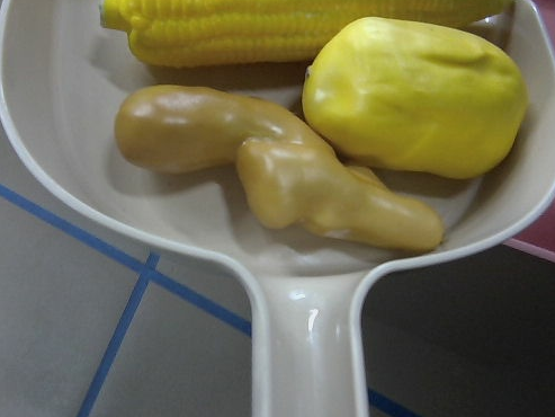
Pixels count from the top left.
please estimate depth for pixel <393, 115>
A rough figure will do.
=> 20 centimeters
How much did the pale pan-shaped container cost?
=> The photo doesn't show what it cost, so I can't tell.
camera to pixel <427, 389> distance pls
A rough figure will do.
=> 39 centimeters
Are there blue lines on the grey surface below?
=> Yes, there are blue lines.
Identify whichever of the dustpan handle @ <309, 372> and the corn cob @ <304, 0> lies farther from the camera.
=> The corn cob
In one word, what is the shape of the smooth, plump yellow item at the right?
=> Oval
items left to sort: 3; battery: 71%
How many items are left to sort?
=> 3 items
